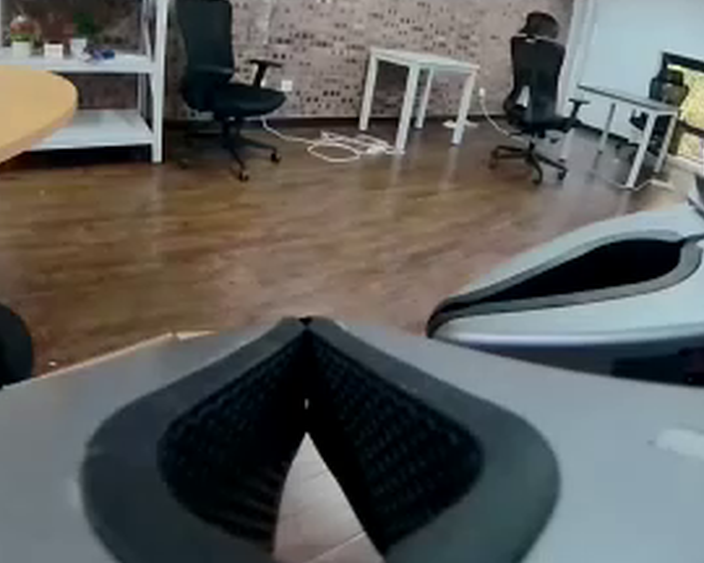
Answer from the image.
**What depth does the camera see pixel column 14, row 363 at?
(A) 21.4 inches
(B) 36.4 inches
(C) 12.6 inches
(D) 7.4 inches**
(B) 36.4 inches

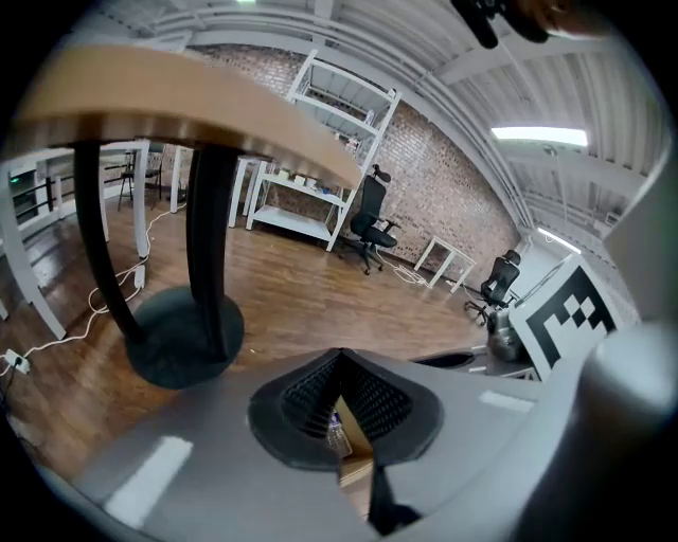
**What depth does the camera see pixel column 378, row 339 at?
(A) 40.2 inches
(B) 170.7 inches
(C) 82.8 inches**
(A) 40.2 inches

